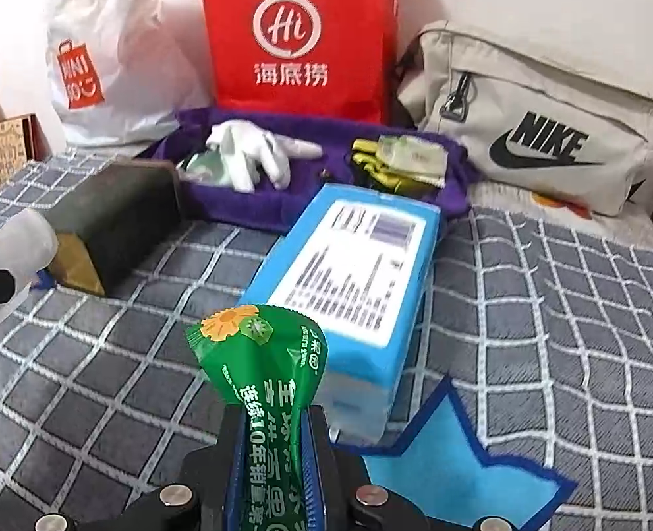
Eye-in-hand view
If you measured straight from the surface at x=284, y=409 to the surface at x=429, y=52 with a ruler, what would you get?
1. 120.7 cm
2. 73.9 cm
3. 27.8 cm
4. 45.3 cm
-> 4.
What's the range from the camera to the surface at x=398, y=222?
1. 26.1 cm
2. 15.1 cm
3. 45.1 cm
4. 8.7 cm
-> 1.
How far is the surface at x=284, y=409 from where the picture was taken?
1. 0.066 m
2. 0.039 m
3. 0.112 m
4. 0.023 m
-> 3.
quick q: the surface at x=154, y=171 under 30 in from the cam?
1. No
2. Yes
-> 2.
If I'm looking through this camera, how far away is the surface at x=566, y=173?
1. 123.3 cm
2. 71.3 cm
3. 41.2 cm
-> 3.
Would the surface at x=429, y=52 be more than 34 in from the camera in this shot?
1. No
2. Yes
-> 1.
